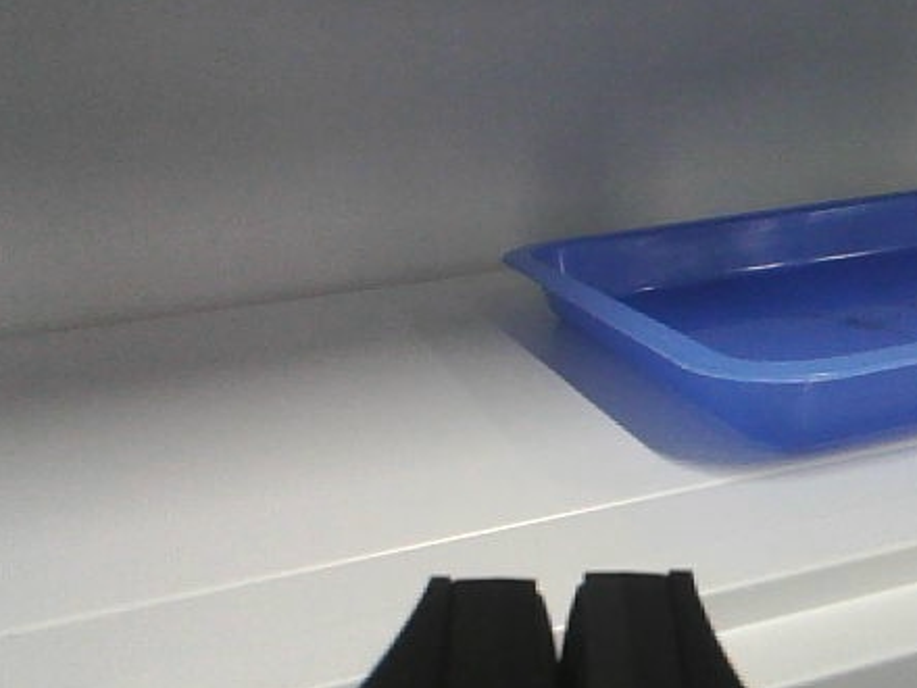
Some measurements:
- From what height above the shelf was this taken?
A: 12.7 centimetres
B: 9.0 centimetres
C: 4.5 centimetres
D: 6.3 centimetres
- A: 12.7 centimetres
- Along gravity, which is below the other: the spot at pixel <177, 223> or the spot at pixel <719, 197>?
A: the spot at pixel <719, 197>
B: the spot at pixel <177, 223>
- A: the spot at pixel <719, 197>
